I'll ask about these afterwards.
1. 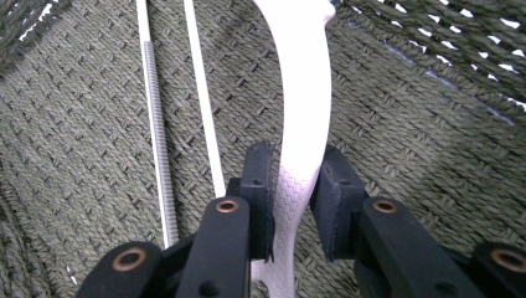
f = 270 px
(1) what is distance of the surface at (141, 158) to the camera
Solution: 18.3 cm.
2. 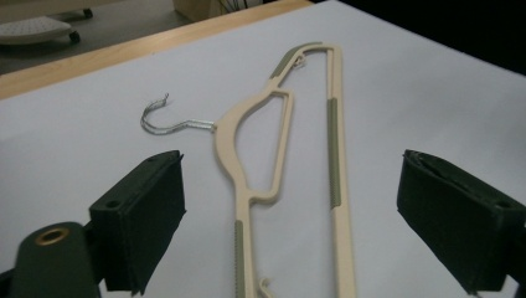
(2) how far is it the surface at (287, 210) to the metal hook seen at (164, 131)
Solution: 14.9 cm.
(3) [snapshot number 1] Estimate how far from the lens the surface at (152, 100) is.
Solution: 18.6 cm.
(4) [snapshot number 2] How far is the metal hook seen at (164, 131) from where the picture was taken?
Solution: 27.5 cm.
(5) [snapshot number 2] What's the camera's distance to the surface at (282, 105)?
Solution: 31.4 cm.
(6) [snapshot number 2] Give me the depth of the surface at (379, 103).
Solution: 32.7 cm.
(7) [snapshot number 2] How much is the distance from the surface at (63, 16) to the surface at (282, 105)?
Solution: 212.2 cm.
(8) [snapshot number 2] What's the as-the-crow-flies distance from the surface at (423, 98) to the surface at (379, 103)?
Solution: 6.3 cm.
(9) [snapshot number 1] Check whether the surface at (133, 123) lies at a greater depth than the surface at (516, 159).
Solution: Yes.
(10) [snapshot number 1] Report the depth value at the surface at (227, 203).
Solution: 7.3 cm.
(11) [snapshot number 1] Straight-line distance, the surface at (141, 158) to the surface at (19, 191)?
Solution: 10.9 cm.
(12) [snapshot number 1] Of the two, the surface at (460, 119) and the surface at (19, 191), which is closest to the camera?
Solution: The surface at (460, 119).
